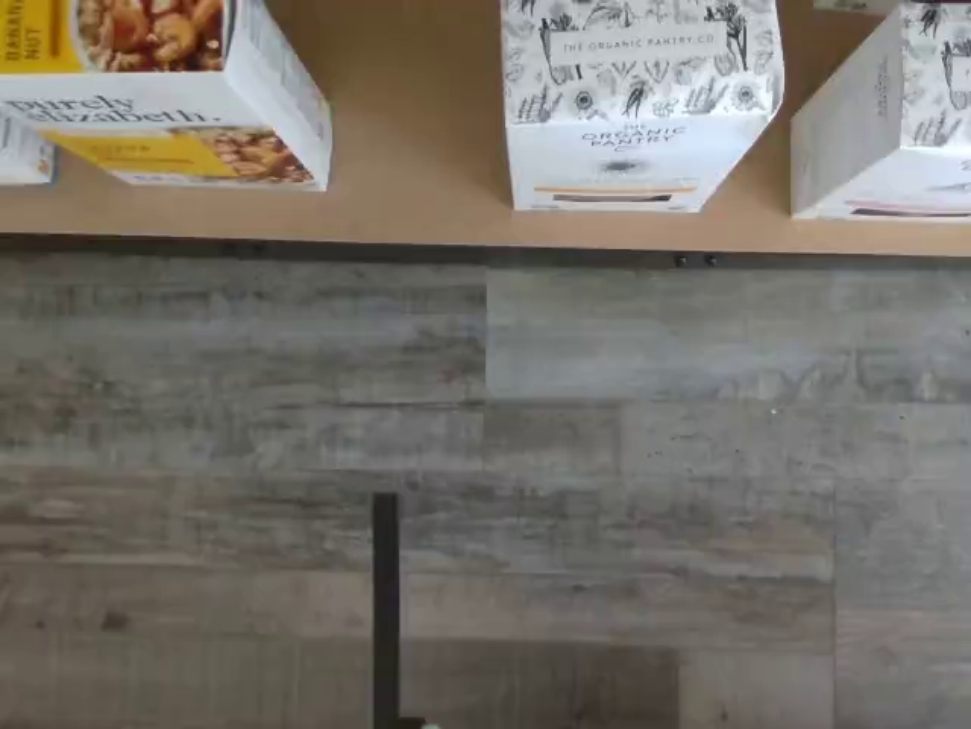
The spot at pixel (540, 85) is 18.4cm above the shelf.
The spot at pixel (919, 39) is 18.3cm above the shelf.
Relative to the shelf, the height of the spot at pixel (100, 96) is 17.8cm.
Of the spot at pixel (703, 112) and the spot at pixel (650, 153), the spot at pixel (650, 153) is lower.
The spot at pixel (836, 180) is 9.1cm above the shelf.
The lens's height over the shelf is 59.0cm.
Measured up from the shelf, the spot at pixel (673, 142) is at 14.7cm.
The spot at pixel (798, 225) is 0.0cm above the shelf.
